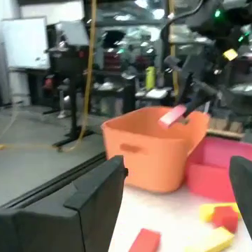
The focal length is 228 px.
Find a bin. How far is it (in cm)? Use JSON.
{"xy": [148, 146], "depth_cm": 40.9}
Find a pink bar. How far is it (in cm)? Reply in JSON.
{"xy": [173, 116], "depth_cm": 49.4}
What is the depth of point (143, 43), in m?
3.586
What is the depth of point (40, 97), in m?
4.601
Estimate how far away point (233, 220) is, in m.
0.346
